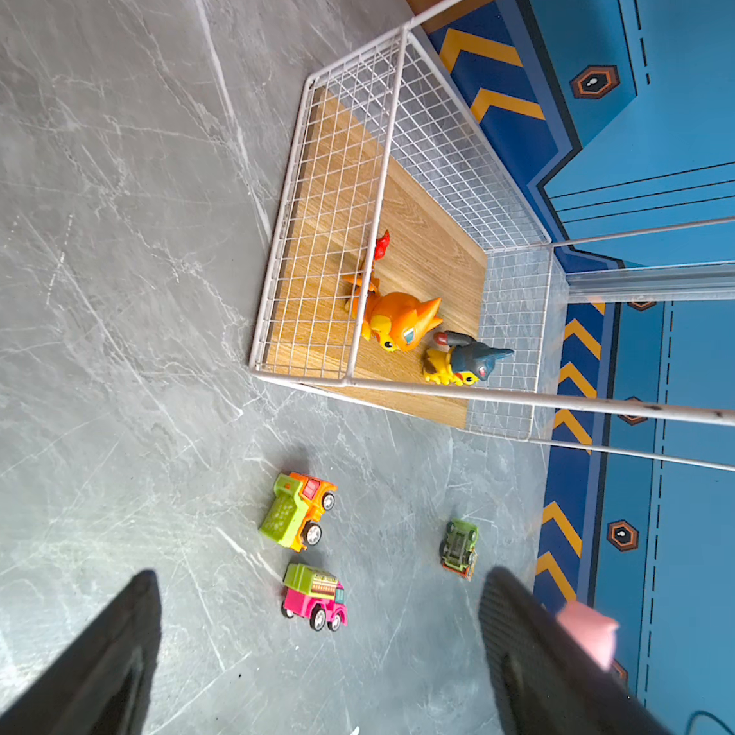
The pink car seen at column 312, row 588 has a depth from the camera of 29 cm.
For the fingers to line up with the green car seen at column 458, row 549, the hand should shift 15 cm right.
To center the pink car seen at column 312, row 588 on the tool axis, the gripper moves 1 cm left and 18 cm down.
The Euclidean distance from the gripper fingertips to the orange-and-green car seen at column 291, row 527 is 19 cm.
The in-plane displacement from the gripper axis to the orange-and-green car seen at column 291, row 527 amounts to 2 cm left and 13 cm down.
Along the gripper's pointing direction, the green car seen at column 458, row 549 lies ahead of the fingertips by 26 cm.
